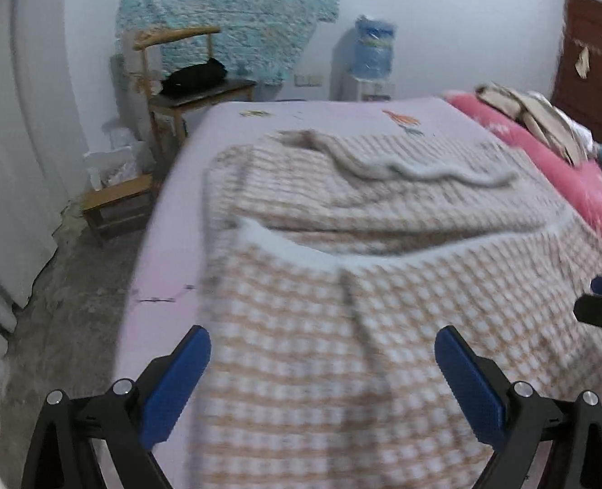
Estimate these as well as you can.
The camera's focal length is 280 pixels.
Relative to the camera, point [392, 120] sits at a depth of 48.7 cm.
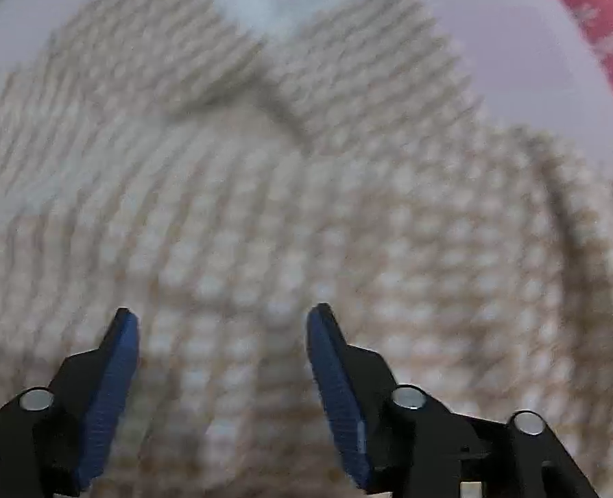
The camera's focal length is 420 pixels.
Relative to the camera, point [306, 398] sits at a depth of 12.7 cm.
